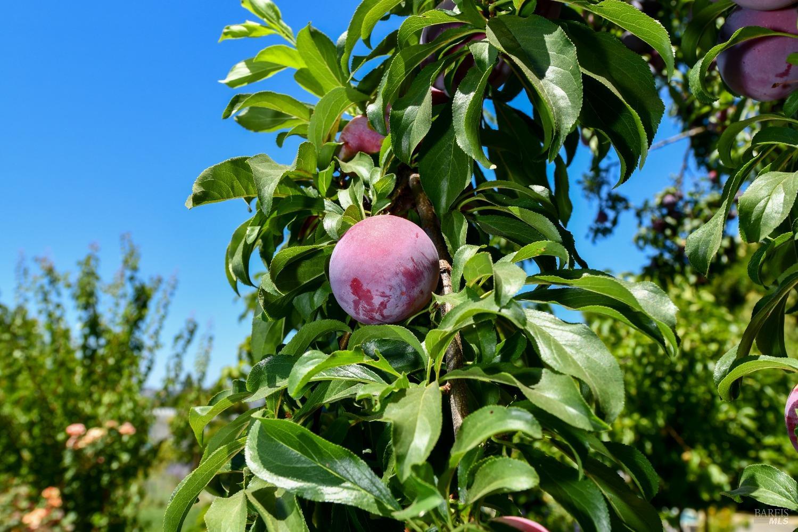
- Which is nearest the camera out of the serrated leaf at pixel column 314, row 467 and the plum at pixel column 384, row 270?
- the serrated leaf
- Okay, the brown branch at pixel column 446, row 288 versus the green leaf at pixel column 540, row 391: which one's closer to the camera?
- the green leaf
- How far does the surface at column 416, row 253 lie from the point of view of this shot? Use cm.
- 40.2 cm
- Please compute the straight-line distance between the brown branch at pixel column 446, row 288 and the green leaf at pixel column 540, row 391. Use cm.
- 12.5 cm
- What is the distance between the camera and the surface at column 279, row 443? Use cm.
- 33.4 cm
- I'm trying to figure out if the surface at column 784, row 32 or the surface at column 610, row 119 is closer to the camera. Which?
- the surface at column 610, row 119
